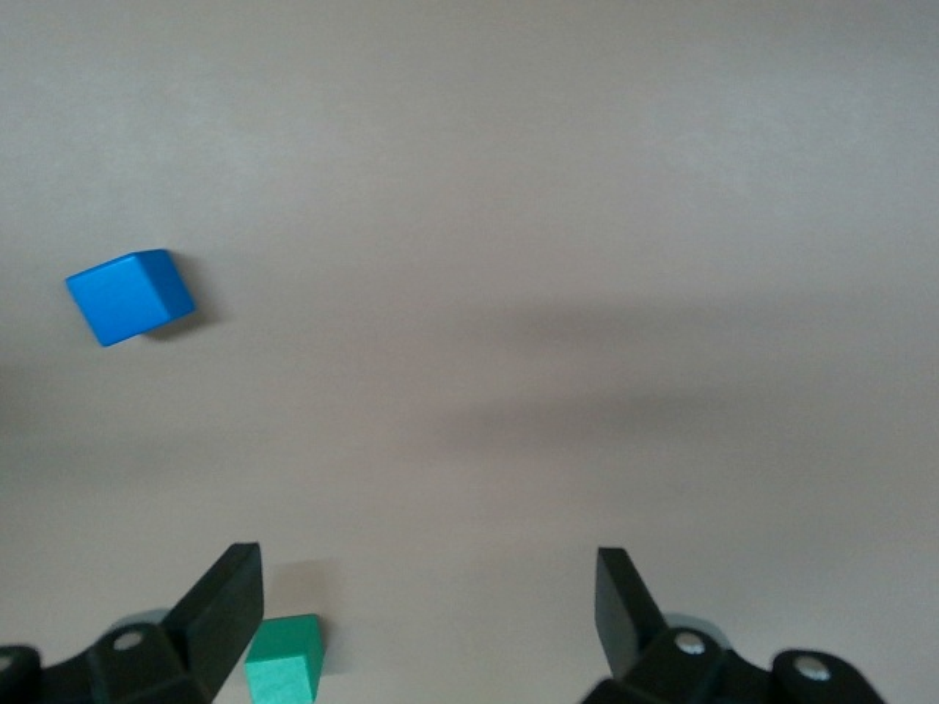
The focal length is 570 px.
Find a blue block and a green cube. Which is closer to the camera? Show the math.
Blue block: at (129, 294), depth ≈ 36.6 cm
Green cube: at (283, 660), depth ≈ 44.8 cm
Depths: 36.6 < 44.8
Closer to the camera: blue block
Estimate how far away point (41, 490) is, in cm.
44.4
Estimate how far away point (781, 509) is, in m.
0.51
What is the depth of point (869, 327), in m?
0.48
